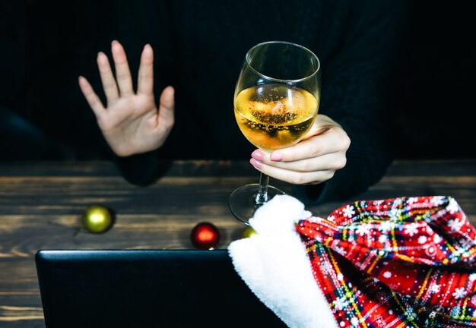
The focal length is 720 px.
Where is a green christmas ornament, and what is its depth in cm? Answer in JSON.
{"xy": [96, 219], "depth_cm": 77.0}
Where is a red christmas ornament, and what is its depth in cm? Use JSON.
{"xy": [204, 236], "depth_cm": 75.5}
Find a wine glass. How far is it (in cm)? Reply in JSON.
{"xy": [274, 109], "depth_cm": 69.5}
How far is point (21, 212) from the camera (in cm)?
80.9
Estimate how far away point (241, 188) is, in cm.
85.5
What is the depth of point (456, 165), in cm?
90.8
